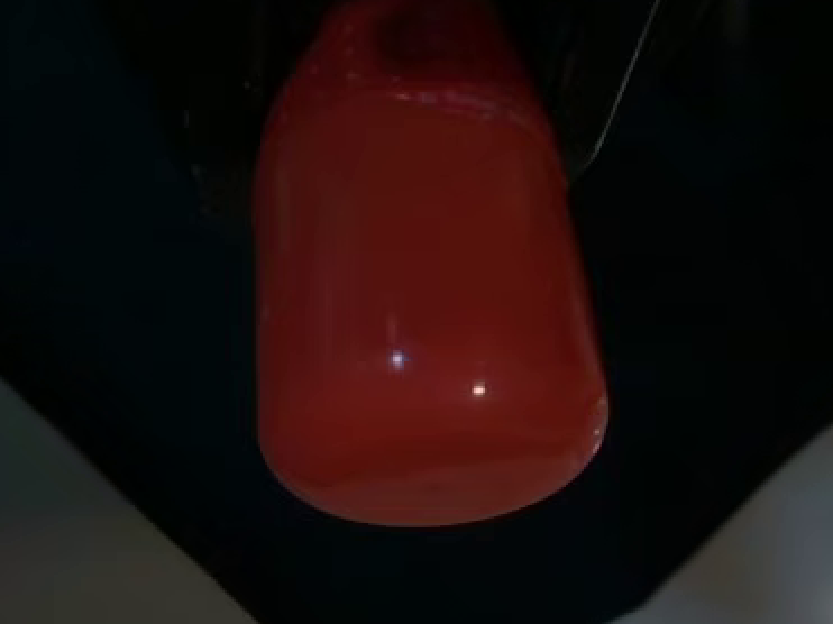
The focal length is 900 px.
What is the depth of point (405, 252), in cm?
6.4
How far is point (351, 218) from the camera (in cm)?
6.5
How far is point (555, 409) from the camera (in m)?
0.064
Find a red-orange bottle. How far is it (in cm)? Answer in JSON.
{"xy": [420, 326], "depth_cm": 6.2}
